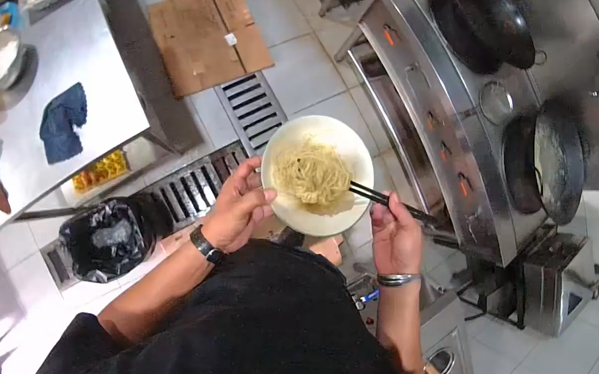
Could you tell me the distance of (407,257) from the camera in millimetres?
410

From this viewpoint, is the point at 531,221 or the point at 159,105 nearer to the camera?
the point at 531,221

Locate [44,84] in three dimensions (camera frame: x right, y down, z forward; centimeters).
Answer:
(-66.9, -29.2, 57.1)

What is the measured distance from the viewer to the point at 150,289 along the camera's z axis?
373 millimetres

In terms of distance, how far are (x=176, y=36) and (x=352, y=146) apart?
4.373 ft

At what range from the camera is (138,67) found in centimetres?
133.8

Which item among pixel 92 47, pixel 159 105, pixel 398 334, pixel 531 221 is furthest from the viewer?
pixel 159 105

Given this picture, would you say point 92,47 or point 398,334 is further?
point 92,47

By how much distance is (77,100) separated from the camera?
59.6cm

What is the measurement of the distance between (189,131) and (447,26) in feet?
3.996

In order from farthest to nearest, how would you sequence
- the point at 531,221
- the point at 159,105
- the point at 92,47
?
1. the point at 159,105
2. the point at 531,221
3. the point at 92,47

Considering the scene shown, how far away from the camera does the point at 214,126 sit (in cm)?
141.6

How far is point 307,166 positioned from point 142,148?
3.545ft

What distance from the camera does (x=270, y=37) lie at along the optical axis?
57.63 inches

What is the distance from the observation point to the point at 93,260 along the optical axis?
987 mm

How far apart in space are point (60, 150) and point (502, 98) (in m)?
1.446

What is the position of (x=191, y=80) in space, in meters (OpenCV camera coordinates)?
(-0.516, -0.529, 1.370)

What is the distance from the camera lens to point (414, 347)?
40.5 centimetres

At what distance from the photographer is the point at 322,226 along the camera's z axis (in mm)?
456

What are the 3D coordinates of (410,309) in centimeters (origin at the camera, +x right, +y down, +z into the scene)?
(17.2, 17.9, 41.1)

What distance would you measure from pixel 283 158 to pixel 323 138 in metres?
0.072

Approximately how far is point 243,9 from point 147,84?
0.649 metres
